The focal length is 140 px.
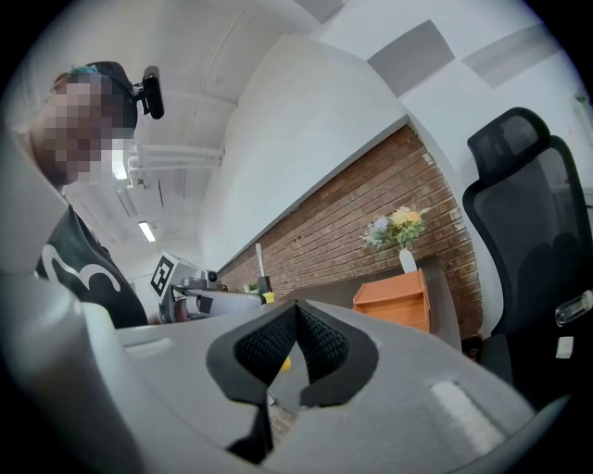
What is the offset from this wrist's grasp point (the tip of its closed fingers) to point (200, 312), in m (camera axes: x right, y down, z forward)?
(-0.113, 0.044, 0.035)

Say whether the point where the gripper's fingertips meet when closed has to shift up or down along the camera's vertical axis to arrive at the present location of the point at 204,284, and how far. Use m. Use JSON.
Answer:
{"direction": "down", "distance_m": 0.023}

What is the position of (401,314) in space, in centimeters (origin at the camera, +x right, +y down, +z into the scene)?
(32.4, 24.8, 34.4)

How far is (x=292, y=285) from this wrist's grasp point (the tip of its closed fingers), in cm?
137.9

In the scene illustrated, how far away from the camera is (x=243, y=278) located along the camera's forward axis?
7.534 ft

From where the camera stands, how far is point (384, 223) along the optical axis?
575 millimetres

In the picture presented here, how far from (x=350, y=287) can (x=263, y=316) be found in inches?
33.29

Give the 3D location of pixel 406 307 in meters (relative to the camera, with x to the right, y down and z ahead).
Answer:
(0.345, 0.232, 0.350)

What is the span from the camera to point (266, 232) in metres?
1.538

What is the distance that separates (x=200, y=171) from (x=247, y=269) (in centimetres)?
193.1

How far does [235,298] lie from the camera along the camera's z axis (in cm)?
14.3

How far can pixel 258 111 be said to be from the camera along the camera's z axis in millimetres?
1105

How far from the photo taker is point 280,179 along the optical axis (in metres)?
1.053

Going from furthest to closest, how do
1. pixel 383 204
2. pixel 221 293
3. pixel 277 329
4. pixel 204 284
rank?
pixel 383 204, pixel 204 284, pixel 221 293, pixel 277 329

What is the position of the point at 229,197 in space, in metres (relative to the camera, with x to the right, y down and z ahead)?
(-0.922, -0.503, 1.768)

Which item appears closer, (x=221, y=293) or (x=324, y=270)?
(x=221, y=293)

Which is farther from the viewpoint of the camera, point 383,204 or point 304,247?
point 304,247

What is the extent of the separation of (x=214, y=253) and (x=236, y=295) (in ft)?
10.611

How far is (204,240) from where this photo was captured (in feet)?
11.178

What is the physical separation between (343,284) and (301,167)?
0.847m

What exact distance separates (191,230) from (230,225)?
292.1 centimetres

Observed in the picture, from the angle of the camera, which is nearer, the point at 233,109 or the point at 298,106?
the point at 298,106

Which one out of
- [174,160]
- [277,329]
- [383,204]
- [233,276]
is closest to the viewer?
[277,329]

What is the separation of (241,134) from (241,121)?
18.2 cm

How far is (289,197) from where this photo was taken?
40.27 inches

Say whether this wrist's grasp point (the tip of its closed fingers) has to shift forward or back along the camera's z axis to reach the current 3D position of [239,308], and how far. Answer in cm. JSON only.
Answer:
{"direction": "forward", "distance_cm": 3.4}

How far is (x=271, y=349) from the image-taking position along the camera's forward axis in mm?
68
